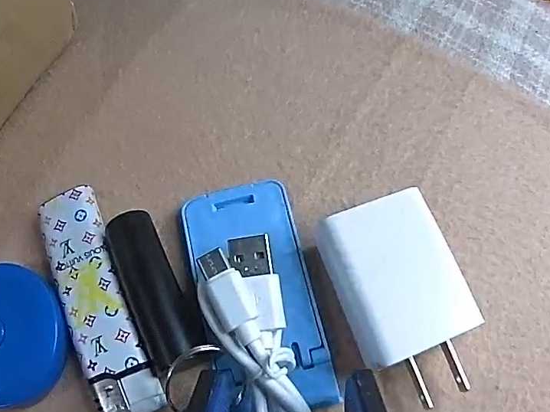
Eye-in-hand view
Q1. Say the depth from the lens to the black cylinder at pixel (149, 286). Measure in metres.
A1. 0.140 metres.

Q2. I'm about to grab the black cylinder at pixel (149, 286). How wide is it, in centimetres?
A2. 1.8 centimetres.

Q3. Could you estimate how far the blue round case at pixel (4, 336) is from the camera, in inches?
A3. 5.3 inches.

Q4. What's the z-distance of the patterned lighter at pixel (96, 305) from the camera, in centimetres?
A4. 14.1 centimetres.

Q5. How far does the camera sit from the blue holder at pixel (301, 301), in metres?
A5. 0.147 metres.

